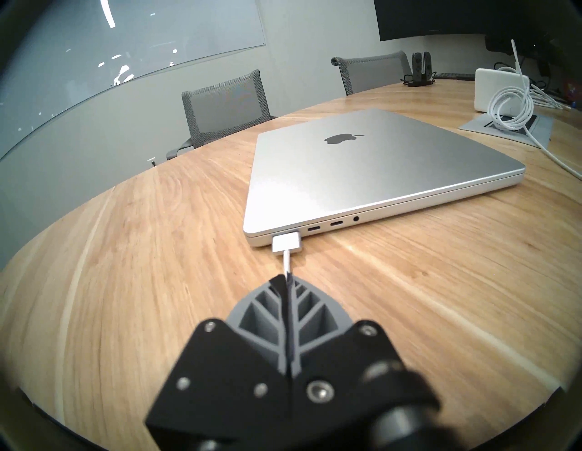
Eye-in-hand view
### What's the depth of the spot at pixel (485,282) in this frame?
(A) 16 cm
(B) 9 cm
B

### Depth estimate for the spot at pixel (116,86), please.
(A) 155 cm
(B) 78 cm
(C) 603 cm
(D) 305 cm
A

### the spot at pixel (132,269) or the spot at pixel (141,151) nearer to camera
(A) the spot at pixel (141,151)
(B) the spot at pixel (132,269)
B

